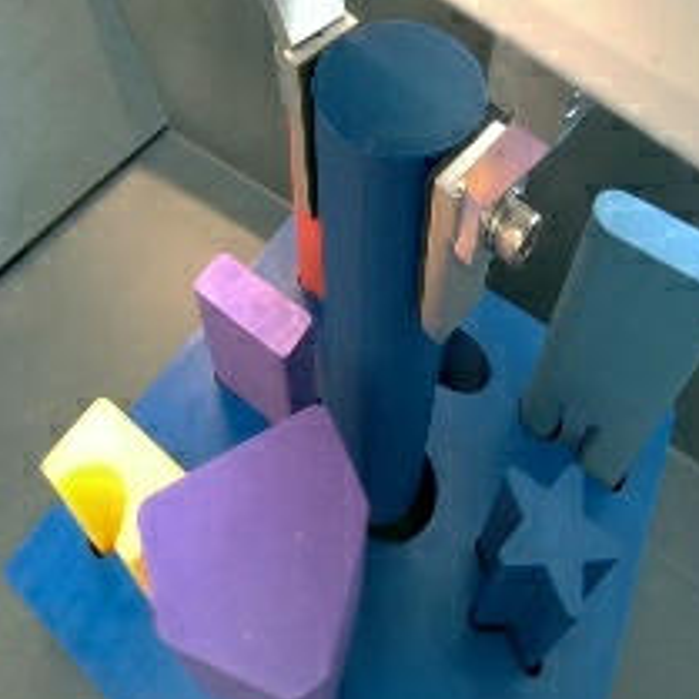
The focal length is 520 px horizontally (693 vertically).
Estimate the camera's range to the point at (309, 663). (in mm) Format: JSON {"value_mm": 114}
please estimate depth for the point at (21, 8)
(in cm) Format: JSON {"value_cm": 38.3}
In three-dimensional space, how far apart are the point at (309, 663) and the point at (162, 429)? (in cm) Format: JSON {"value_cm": 16.3}
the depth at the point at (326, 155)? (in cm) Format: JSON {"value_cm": 11.9}
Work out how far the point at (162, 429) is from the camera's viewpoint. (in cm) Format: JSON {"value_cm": 25.3}
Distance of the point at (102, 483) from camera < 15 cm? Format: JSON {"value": false}
